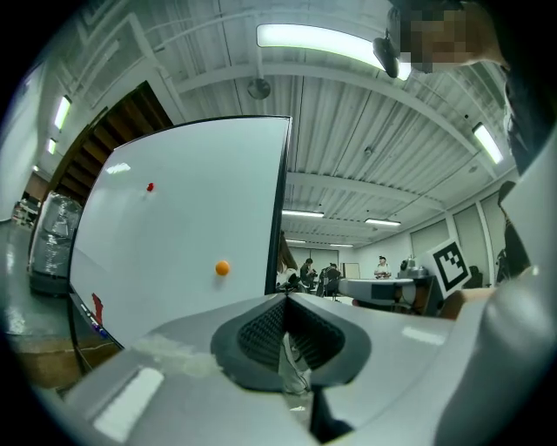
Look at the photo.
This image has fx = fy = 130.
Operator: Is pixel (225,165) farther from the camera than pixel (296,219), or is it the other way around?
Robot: pixel (296,219)
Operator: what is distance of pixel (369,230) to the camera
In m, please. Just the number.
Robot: 3.80
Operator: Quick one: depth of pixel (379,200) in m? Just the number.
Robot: 2.61
